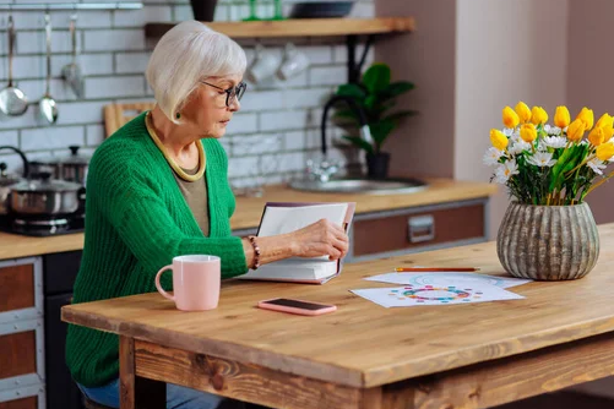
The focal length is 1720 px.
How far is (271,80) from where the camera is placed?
684 cm

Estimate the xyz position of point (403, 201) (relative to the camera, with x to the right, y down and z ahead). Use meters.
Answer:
(0.35, -0.01, 6.27)

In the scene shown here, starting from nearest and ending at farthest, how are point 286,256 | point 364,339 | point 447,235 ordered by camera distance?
point 364,339 → point 286,256 → point 447,235

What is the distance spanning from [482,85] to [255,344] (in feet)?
13.5

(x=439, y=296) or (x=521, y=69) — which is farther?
(x=521, y=69)

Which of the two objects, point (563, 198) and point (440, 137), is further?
point (440, 137)

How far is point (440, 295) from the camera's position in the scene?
3762 millimetres

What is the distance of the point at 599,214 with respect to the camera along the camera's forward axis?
7.43m

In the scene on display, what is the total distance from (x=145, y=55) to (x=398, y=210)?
3.56ft

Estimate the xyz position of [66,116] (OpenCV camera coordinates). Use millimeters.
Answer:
(-835, -304, 5987)

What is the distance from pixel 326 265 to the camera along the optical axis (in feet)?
13.2

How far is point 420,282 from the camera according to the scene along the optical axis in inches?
157

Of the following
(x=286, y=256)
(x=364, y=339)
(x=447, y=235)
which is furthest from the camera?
(x=447, y=235)

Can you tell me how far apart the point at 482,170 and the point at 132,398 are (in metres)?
3.80

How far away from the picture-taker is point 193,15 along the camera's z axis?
637 cm

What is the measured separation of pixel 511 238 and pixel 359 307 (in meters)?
0.59

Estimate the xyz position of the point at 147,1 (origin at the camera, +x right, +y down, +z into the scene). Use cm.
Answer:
(-58, -74, 626)

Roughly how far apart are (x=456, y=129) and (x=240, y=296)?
337 centimetres

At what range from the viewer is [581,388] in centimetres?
754

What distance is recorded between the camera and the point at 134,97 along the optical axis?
626 cm

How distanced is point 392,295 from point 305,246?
11.4 inches

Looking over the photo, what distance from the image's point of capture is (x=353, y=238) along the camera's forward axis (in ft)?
20.1

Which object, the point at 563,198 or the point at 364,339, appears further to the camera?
the point at 563,198
